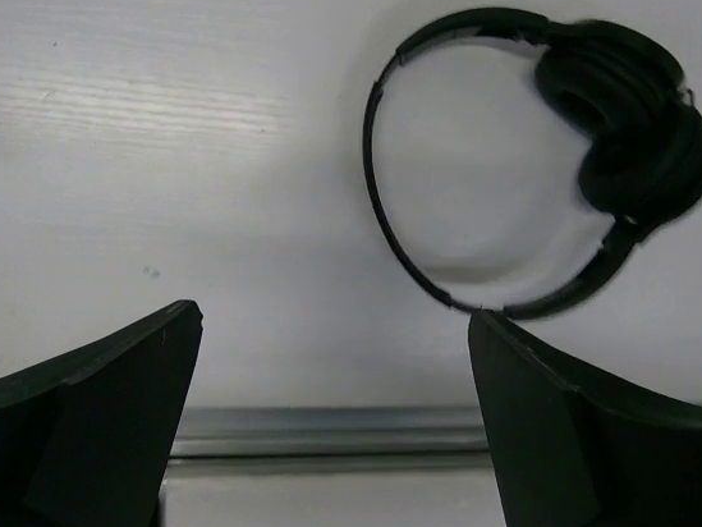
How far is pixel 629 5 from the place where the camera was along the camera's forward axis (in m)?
0.290

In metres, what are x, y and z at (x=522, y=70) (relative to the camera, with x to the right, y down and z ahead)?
(0.099, -0.112, 0.289)

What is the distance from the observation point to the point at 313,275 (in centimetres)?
29.6

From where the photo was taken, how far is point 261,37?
0.871 ft

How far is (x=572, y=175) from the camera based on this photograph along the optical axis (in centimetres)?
30.6

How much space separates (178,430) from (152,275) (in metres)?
0.097

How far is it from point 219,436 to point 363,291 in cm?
12.7

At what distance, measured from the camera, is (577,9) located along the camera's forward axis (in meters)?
0.286

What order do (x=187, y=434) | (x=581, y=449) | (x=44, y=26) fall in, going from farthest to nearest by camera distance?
(x=187, y=434)
(x=44, y=26)
(x=581, y=449)

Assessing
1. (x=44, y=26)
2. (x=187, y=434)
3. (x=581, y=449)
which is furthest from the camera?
(x=187, y=434)

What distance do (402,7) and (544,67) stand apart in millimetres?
83

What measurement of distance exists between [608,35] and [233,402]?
0.929 feet

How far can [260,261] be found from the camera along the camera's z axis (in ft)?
0.949

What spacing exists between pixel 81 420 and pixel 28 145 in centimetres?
22.8

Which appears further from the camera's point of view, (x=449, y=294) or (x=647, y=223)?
(x=449, y=294)

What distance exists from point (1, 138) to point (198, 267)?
0.391ft

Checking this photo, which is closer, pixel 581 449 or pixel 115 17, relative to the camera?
pixel 581 449

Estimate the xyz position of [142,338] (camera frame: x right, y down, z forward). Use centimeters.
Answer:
(-4.7, 1.7, 11.4)

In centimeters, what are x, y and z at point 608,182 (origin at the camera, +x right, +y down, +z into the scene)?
(13.8, -4.4, 26.8)

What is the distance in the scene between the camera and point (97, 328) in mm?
284

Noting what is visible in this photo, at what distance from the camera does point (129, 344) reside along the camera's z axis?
4.25 inches

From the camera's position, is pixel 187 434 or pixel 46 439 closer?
pixel 46 439

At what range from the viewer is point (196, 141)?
0.890 feet
